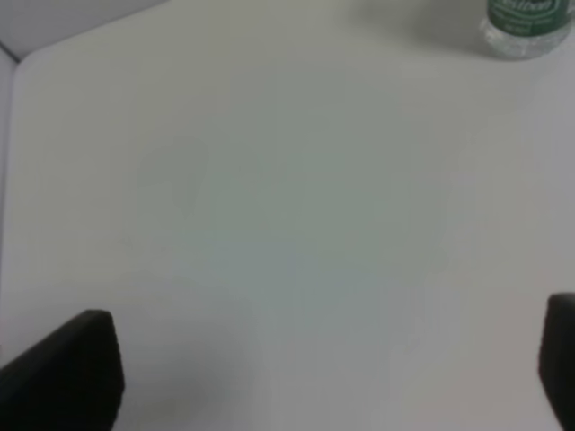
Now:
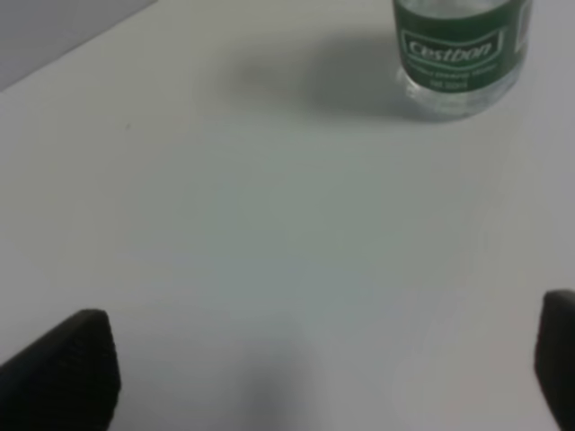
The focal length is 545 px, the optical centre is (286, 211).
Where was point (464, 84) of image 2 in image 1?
[528, 30]
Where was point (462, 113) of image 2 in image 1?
[523, 55]
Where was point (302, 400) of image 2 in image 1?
[379, 219]
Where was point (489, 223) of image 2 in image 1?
[527, 128]
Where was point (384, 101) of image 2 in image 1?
[469, 42]
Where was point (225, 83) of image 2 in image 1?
[351, 16]
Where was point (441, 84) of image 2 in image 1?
[512, 28]
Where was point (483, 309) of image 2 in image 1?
[511, 179]
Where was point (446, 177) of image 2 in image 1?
[503, 97]
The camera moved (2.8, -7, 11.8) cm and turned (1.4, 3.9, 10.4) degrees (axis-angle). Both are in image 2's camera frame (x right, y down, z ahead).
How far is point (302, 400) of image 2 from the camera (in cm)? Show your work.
Match in image 1: (379, 219)
Lens distortion: small
Corrected for the turn = (379, 219) rotated by (-1.4, -3.9, -10.4) degrees = (343, 219)
Disparity in y = 219 - 400 = -181 px
Pixels from centre = 219 - 211 = 8 px
Depth = (focal length * move down - pixels from centre * move ahead) / disparity = (545 * (-7) - 8 * 11.8) / (-181) = (-3815 - 94.4) / (-181) = -3909.4 / (-181) = 21.6 cm
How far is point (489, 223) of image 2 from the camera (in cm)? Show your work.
Match in image 1: (527, 128)
Lens distortion: small
Corrected for the turn = (527, 128) rotated by (-1.4, -3.9, -10.4) degrees = (466, 106)
Disparity in y = 106 - 223 = -117 px
Pixels from centre = 106 - 211 = -105 px
Depth = (focal length * move down - pixels from centre * move ahead) / disparity = (545 * (-7) - (-105) * 11.8) / (-117) = (-3815 - (-1239)) / (-117) = -2576 / (-117) = 22.0 cm
